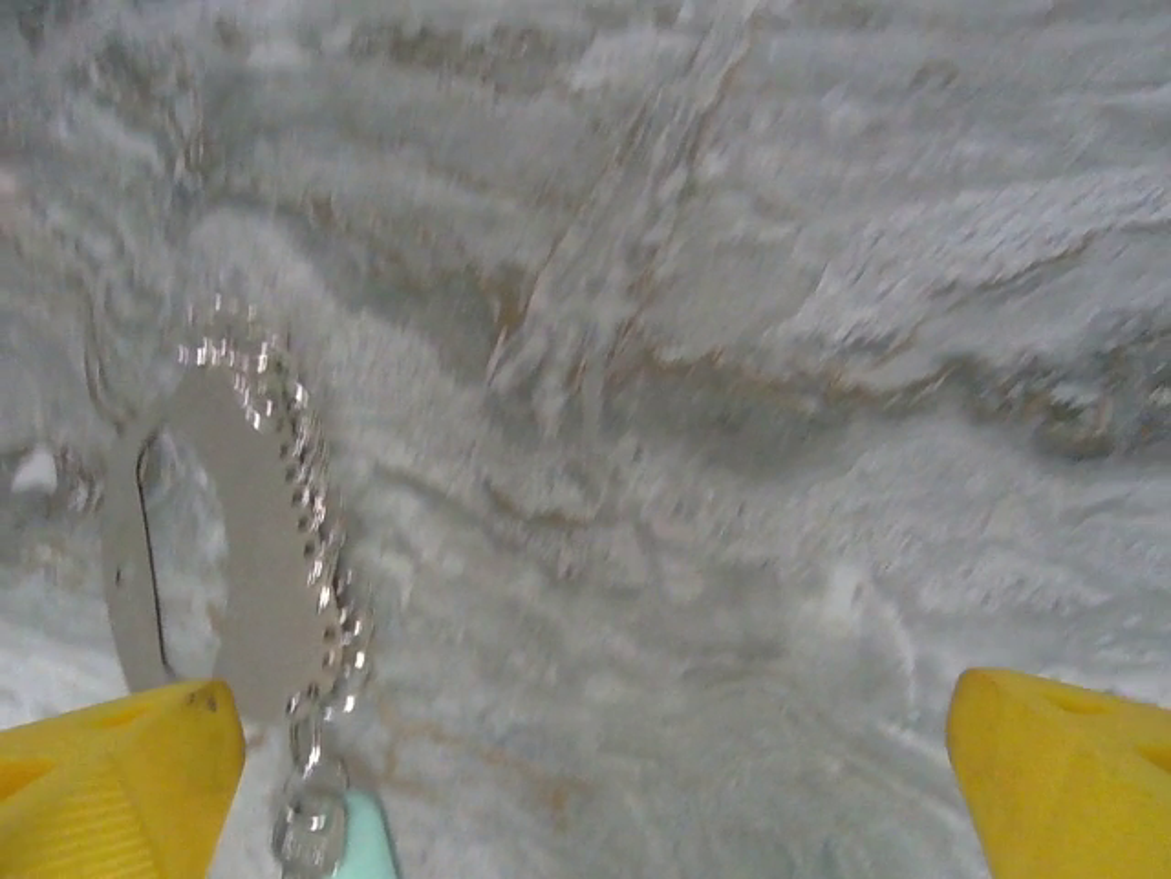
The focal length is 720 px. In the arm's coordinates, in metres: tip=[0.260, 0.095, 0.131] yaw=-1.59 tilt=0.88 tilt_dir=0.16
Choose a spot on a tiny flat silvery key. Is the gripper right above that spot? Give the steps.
Tiny flat silvery key: at (220, 550)
Going straight down, the gripper lands at: (685, 736)
Offset right in the picture ≈ -0.157 m
Offset up in the picture ≈ 0.064 m
Picture right, in the arm's axes = (cos(yaw), sin(yaw)) = (cos(-1.59), sin(-1.59)) = (-0.019, -1.000)
Picture up, in the arm's axes = (-sin(yaw), cos(yaw)) = (1.000, -0.019)
Move = offset right × picture right + offset up × picture up = -0.157 × (-0.019, -1.000) + 0.064 × (1.000, -0.019) = (0.067, 0.156) m
Target = tip + move = (0.260, 0.095) + (0.067, 0.156) = (0.327, 0.251) m
Distance to move = √(0.067² + 0.156²) = 0.170 m
Lined up (within 0.02 m)? 0.170 ≥ 0.02, so no
